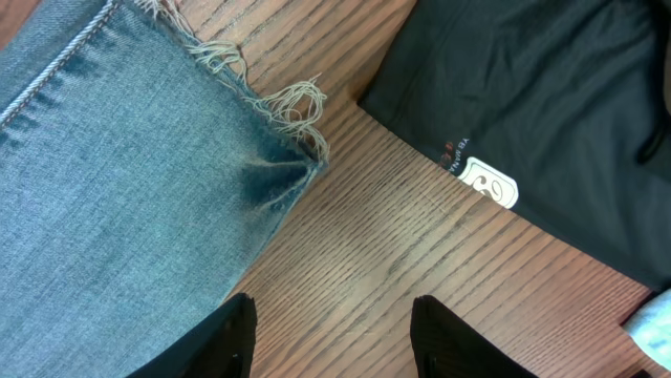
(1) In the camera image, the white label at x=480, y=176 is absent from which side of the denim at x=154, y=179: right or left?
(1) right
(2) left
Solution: (2)
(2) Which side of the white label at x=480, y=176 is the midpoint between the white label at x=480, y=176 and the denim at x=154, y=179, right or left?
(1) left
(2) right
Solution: (1)
